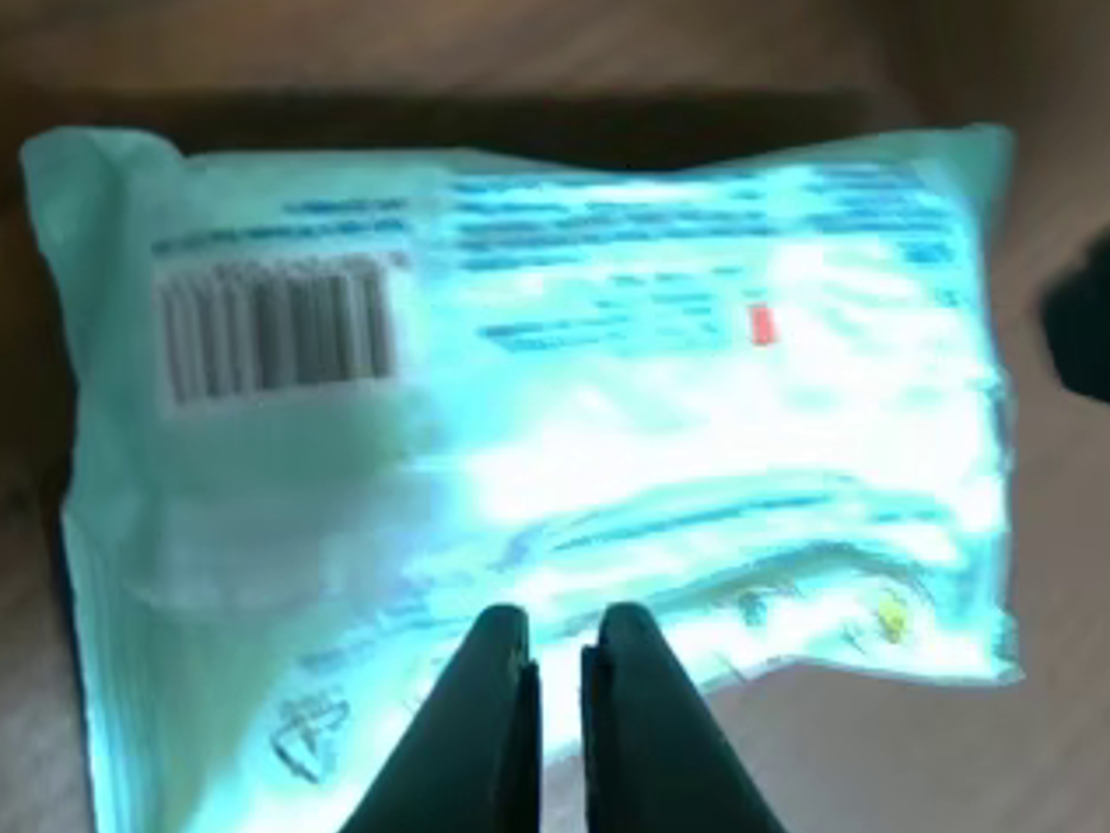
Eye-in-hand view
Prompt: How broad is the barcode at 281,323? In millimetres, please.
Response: Roughly 13 mm.

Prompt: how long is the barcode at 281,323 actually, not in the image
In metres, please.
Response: Roughly 0.023 m.

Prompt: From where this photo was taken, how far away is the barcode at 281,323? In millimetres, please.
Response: Roughly 115 mm.

